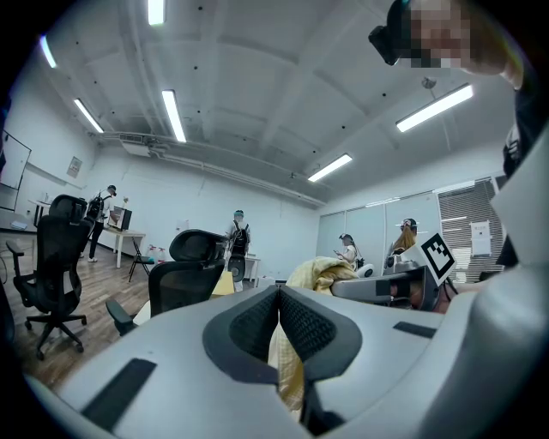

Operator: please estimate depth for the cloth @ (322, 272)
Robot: 0.5 feet
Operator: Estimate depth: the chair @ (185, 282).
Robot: 1.7 feet
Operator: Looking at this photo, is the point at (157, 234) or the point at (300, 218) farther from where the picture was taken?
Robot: the point at (300, 218)
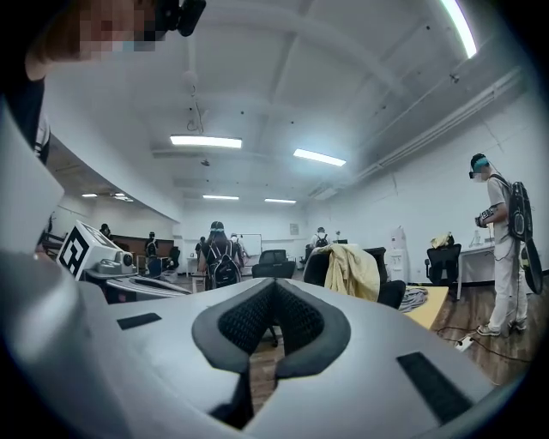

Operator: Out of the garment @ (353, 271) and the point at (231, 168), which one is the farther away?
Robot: the point at (231, 168)
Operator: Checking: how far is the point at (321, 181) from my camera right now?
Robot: 14.4 feet
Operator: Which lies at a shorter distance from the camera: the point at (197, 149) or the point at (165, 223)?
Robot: the point at (197, 149)
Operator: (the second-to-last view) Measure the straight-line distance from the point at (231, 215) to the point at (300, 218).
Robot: 7.5 feet
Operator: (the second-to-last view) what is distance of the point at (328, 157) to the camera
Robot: 10.8 feet
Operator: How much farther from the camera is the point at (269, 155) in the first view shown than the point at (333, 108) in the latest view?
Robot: 5.4 feet
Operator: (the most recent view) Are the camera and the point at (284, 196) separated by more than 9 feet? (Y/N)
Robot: Y
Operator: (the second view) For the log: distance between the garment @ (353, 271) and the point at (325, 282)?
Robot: 0.3 feet
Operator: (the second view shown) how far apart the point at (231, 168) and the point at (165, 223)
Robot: 11.4 feet
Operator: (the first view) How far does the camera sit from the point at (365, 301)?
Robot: 0.4 feet
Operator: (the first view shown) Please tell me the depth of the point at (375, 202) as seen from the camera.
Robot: 8.8 feet
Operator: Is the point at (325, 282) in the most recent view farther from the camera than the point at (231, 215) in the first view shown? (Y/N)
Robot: N
